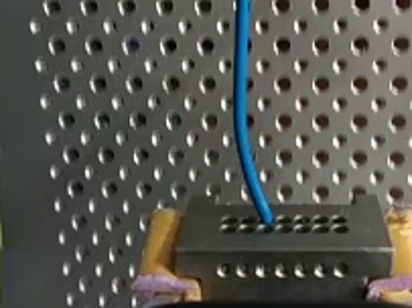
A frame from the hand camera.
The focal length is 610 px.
Operator: What's the z-distance of point (120, 0) from the camera, in cm? Reply in plain English.
Robot: Around 31.4 cm.
Operator: Tell me how far into the scene point (206, 120) sits, measured from the camera. Answer in cm. Reply in plain English.
Robot: 33.0 cm from the camera.
Operator: Please estimate how far point (9, 3) lies from point (120, 0). Answer in cm. Reply in plain English.
Robot: That's roughly 5.9 cm.
Operator: Nearer to camera: point (94, 118), or point (358, 17)? Reply in plain English.
Robot: Point (358, 17) is nearer the lens.
